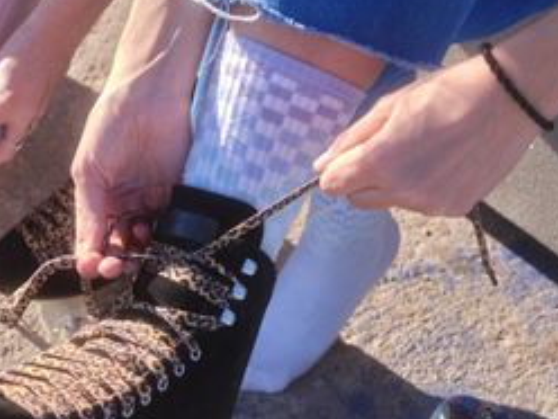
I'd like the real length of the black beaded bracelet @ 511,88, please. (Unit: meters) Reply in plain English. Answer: Estimated 0.07 m.
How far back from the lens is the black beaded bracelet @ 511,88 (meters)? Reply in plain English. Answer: Maybe 1.31 m.
